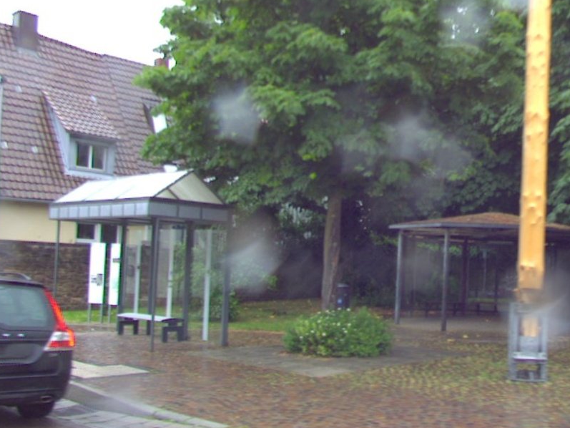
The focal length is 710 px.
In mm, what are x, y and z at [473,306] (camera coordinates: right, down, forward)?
(6125, 2937, 22588)

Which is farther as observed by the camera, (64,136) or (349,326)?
(64,136)

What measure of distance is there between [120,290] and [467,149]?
9.94 metres

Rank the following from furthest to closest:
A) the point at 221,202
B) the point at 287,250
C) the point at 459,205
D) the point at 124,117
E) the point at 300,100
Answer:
the point at 124,117, the point at 287,250, the point at 459,205, the point at 221,202, the point at 300,100

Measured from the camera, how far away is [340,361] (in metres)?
11.3

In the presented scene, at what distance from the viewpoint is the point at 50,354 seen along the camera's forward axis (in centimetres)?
706

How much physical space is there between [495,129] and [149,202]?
1005cm

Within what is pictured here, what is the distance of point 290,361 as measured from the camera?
10.9m

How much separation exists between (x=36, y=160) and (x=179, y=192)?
46.6ft

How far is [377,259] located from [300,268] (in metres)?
3.02

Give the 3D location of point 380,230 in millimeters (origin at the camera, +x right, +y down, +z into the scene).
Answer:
(3489, 597, 25724)

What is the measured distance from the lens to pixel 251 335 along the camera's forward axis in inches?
614

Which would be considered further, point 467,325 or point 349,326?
point 467,325

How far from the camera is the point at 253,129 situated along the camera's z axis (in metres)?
12.2

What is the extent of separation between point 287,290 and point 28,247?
874cm

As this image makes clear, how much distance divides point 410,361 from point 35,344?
19.2 feet

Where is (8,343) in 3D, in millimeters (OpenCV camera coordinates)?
(-2378, 1122, 6775)

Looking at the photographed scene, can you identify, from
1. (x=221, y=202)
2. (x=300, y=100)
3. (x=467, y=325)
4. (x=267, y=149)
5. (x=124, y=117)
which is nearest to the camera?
(x=300, y=100)

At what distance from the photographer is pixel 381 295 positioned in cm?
2247

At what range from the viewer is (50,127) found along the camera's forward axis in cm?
2825

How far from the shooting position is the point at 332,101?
1008 cm

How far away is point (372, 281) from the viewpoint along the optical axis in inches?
1001

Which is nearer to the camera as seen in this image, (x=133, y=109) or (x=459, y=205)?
(x=459, y=205)
